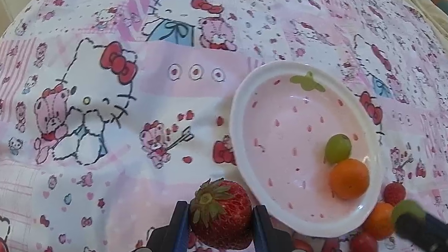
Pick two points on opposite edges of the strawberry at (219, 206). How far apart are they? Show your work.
Actual size ≈ 3.6 cm
Edge pixels: (219, 178), (221, 248)
Size in the image = √((221 − 219)² + (248 − 178)²) = 70 px
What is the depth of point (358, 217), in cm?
20.6
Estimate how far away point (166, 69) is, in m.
0.218
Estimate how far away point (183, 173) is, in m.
0.191
